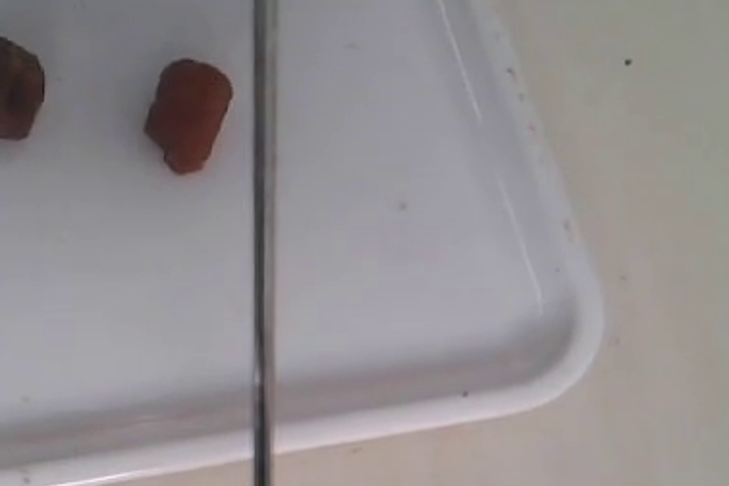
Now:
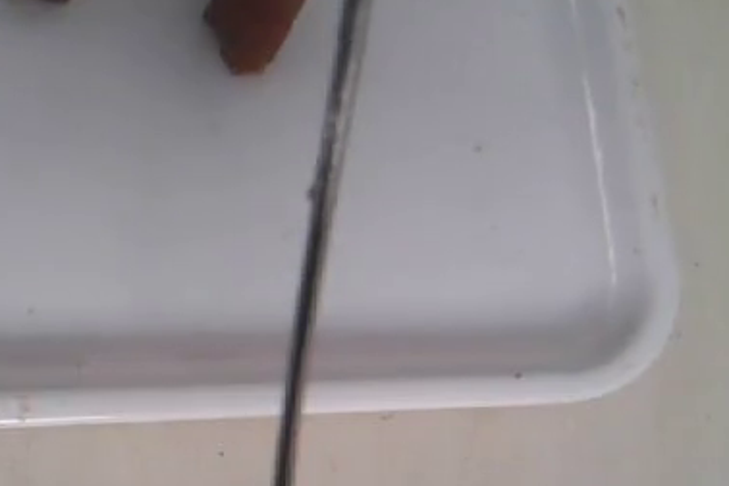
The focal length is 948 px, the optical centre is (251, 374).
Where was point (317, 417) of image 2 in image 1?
[290, 454]
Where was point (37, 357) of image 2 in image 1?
[35, 437]
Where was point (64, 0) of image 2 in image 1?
[23, 137]
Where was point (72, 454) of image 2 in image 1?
out of view
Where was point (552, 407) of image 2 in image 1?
[505, 419]
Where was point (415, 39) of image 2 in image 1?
[333, 122]
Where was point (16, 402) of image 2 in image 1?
[19, 476]
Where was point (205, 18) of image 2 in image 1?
[146, 132]
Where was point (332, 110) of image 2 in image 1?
[268, 192]
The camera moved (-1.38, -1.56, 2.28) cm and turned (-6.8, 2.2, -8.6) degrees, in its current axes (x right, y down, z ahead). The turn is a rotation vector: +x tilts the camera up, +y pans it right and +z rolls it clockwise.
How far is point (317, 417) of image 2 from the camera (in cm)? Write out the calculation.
In image 1: (290, 454)
Lens distortion: small
Without the rotation = (290, 454) rotated by (6.8, -2.2, 8.6) degrees = (250, 344)
Shift in y = 344 - 417 = -73 px
Pixels from centre = 344 - 374 = -30 px
Depth = (focal length * move down - pixels from centre * move ahead) / shift = (948 * (-1.56) - (-30) * 2.28) / (-73) = (-1478.88 - (-68.4)) / (-73) = -1410.48 / (-73) = 19.3 cm
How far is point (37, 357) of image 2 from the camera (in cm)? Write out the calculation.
In image 1: (35, 437)
Lens distortion: small
Without the rotation = (35, 437) rotated by (6.8, -2.2, 8.6) degrees = (-2, 289)
Shift in y = 289 - 357 = -68 px
Pixels from centre = 289 - 374 = -85 px
Depth = (focal length * move down - pixels from centre * move ahead) / shift = (948 * (-1.56) - (-85) * 2.28) / (-68) = (-1478.88 - (-193.8)) / (-68) = -1285.08 / (-68) = 18.9 cm
